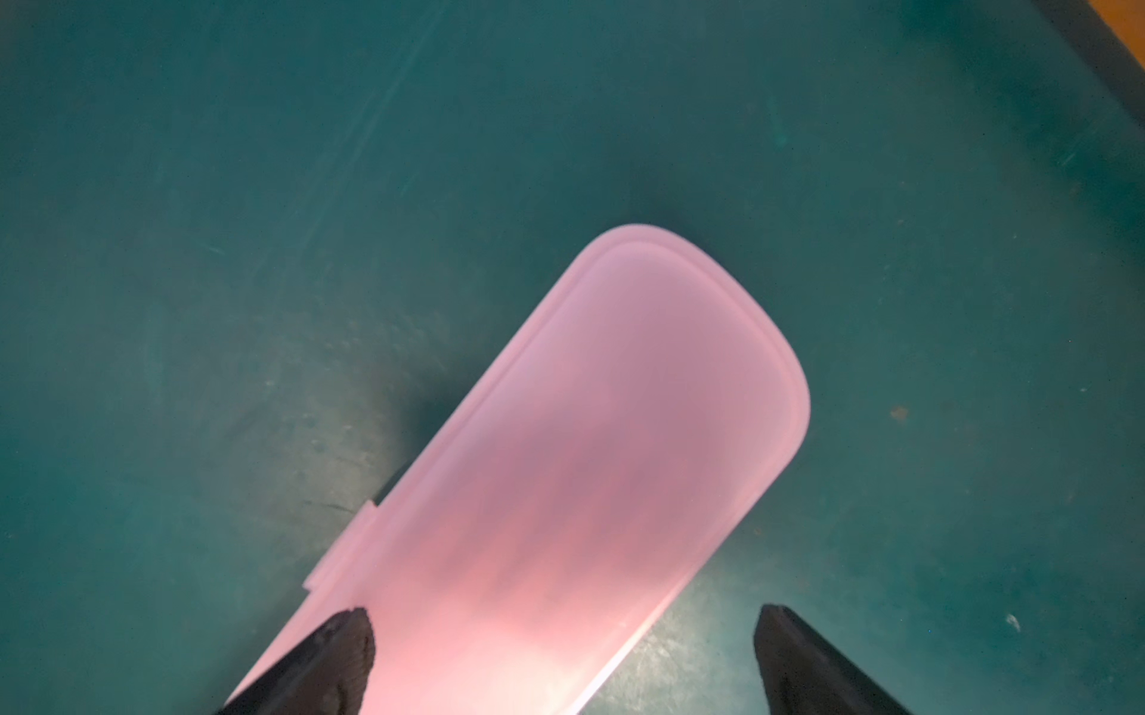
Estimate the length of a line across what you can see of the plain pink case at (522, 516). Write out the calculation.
True size ≈ 8.0 cm
Endpoints: (432, 440), (650, 626)
Apparent size = √((650 − 432)² + (626 − 440)²) = 287 px
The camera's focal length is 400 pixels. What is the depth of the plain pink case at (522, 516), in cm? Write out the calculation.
Depth = focal length × true size ÷ apparent size = 400 × 8.0 ÷ 287 = 11.1 cm
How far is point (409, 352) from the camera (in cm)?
10.4
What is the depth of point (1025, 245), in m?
0.116
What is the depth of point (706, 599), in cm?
12.4
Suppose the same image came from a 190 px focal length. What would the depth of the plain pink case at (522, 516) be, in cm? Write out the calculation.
Depth = focal length × true size ÷ apparent size = 190 × 8.0 ÷ 287 = 5.3 cm
